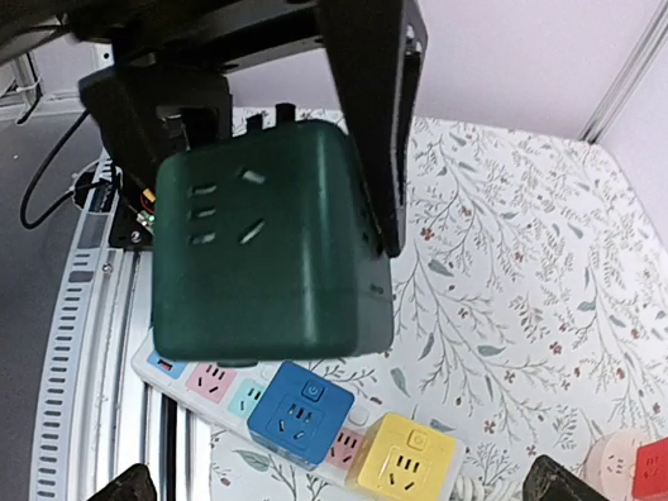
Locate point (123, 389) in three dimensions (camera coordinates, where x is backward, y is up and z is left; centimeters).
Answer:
(-35.3, -12.6, 19.5)

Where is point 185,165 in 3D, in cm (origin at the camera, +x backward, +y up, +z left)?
(-10.8, 2.3, 3.9)

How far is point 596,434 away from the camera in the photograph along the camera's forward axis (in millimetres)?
389

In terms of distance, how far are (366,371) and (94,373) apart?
0.861 feet

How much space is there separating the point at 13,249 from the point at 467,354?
528 mm

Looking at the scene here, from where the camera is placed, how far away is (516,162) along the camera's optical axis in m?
0.630

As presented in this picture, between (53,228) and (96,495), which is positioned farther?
(53,228)

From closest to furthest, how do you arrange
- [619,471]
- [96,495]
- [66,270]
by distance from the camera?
[96,495] < [619,471] < [66,270]

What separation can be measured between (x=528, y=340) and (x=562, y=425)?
10.5 centimetres

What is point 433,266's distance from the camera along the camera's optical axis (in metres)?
0.487

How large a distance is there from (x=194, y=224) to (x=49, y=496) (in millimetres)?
355

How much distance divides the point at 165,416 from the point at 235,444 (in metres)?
0.070

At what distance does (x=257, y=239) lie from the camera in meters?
0.097

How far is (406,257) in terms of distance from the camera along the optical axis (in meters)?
0.487

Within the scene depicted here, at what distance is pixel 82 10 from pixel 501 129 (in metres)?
0.692

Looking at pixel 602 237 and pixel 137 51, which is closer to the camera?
pixel 137 51

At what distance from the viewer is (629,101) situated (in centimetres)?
64.7

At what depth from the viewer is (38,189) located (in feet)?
1.526

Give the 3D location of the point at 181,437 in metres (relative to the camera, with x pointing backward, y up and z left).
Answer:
(-0.340, -0.164, 0.135)

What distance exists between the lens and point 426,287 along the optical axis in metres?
0.469

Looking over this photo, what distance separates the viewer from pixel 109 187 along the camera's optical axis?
1.580ft

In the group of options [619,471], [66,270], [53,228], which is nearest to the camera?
[619,471]

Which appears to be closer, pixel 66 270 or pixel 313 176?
pixel 313 176
